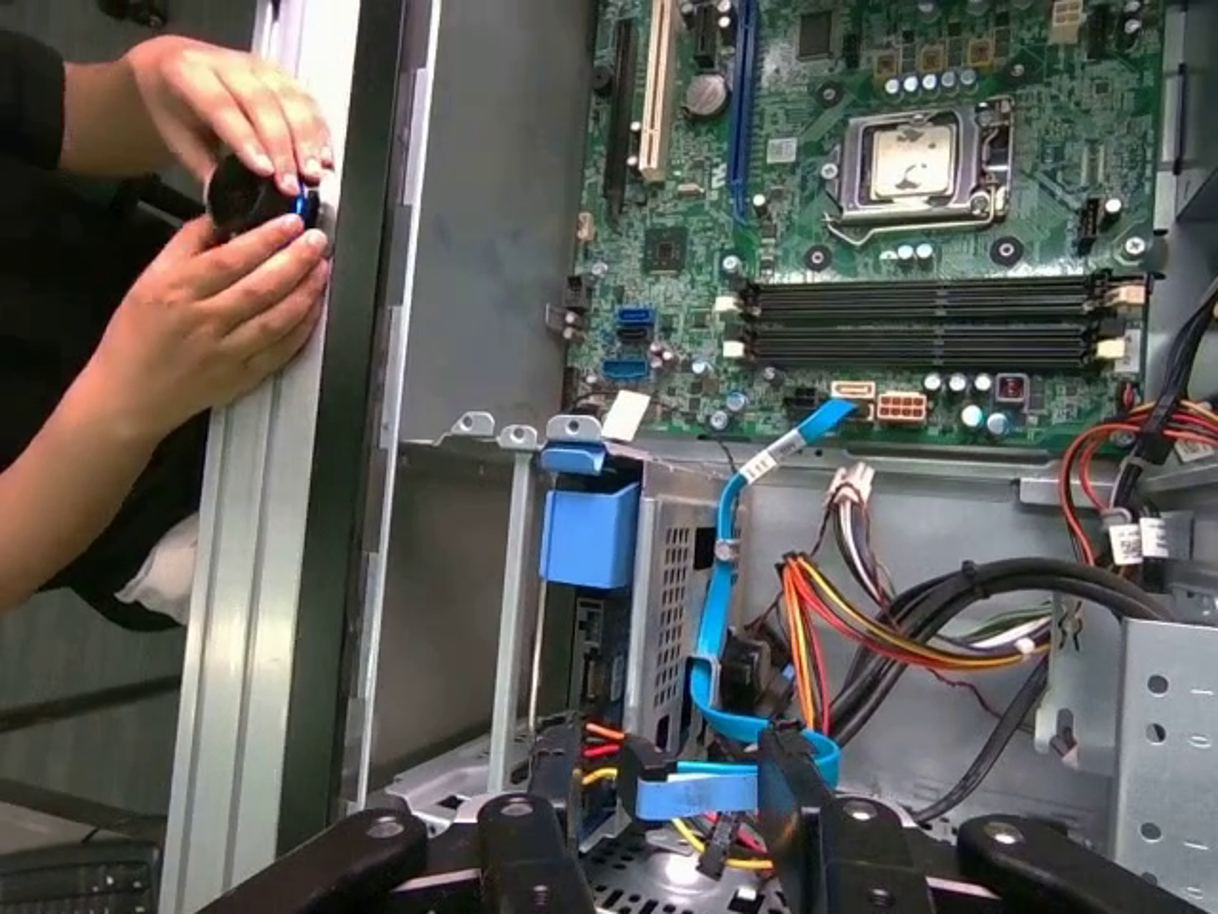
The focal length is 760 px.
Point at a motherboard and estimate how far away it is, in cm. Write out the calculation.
Pixel: (882, 204)
Endpoints: (581, 207), (1150, 228)
Apparent size = sqrt((1150 - 581)^2 + (228 - 207)^2) = 569 px
Actual size: about 24.6 cm
Depth = focal length * actual size / apparent size = 760 * 24.6 / 569 = 32.9 cm
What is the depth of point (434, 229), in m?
0.285
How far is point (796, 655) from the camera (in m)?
0.269
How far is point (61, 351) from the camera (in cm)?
63.2
